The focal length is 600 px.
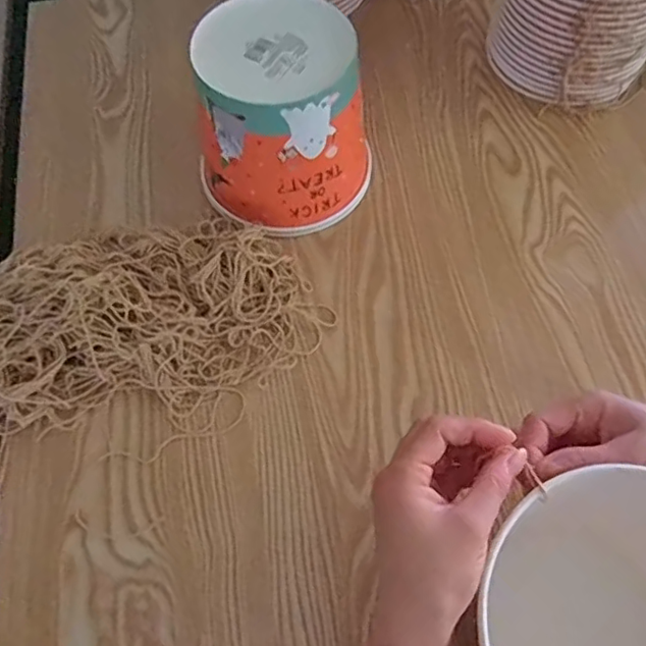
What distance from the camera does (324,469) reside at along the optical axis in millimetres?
464

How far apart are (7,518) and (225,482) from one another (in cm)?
16.3

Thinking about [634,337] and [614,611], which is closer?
[614,611]

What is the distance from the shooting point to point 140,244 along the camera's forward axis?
0.52m

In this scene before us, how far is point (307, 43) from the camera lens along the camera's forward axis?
0.49 m

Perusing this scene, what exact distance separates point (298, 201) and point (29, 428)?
0.29 metres

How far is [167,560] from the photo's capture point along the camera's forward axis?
435mm

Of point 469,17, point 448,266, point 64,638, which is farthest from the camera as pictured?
point 469,17

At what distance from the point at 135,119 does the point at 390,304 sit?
0.34 metres

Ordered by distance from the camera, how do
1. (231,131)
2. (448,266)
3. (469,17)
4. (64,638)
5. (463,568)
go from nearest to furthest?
(463,568) < (64,638) < (231,131) < (448,266) < (469,17)

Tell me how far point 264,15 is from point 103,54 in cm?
27.5

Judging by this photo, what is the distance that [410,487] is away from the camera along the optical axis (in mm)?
313

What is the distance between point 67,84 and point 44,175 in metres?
0.12

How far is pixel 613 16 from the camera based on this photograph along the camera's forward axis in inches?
21.04

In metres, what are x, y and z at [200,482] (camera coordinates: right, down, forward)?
(-0.094, 0.122, 0.461)

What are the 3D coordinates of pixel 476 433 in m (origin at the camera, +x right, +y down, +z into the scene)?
(0.084, 0.061, 0.328)

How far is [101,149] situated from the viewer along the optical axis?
0.62 meters

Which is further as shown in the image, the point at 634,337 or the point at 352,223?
the point at 352,223

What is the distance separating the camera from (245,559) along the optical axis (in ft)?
1.43

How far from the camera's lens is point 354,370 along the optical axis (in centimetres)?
50.2

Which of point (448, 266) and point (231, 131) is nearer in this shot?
point (231, 131)

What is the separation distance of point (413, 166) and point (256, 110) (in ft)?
0.67

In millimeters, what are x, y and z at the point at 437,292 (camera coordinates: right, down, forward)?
(102, -27, 533)
